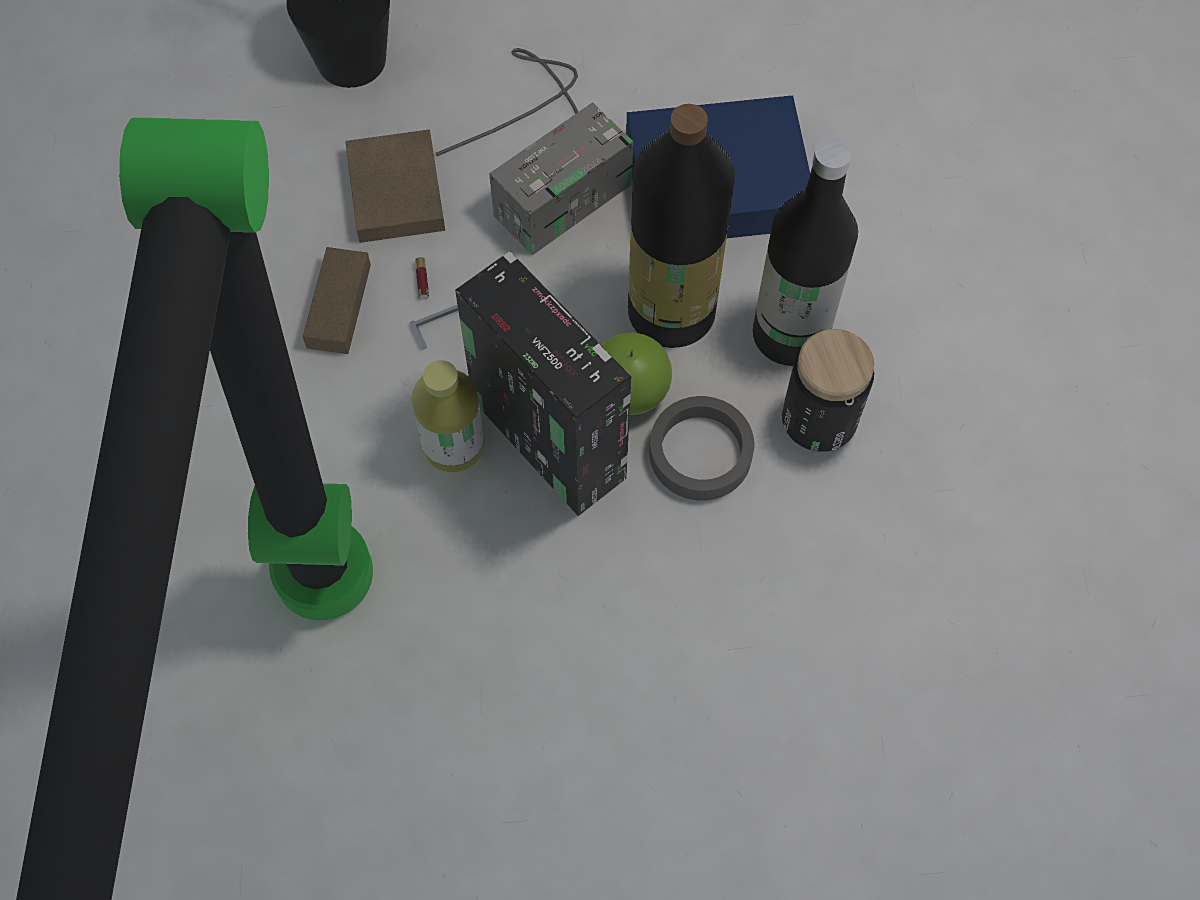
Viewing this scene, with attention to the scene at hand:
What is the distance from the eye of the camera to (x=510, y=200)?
1531 millimetres

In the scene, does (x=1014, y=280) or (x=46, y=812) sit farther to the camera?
(x=1014, y=280)

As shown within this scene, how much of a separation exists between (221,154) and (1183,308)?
1023 millimetres

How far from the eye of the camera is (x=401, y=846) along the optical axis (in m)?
1.34

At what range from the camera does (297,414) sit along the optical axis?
1170 mm

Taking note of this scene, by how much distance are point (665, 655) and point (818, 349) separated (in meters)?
0.31

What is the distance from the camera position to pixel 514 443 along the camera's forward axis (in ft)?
4.87

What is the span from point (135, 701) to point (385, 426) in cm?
61.5

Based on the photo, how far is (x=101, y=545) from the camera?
2.993 feet

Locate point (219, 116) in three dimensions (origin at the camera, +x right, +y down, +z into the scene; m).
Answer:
(-0.402, -0.353, 1.652)

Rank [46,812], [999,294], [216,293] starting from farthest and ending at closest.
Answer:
1. [999,294]
2. [216,293]
3. [46,812]

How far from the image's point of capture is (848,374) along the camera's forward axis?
4.562ft

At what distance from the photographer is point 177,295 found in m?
0.93

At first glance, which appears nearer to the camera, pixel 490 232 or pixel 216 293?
pixel 216 293

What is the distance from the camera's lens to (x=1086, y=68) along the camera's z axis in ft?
5.52

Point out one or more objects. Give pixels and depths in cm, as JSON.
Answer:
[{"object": "box", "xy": [562, 178], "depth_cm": 152.9}]

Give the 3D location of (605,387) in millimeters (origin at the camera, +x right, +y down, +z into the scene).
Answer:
(5, -51, 1283)

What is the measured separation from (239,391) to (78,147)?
653 mm
